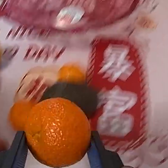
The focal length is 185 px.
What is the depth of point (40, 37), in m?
0.354
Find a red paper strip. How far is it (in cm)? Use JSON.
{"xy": [117, 91], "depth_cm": 27.0}
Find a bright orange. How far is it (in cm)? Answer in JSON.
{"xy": [58, 132], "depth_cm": 10.0}
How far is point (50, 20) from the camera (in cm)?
37.7
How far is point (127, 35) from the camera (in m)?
0.333
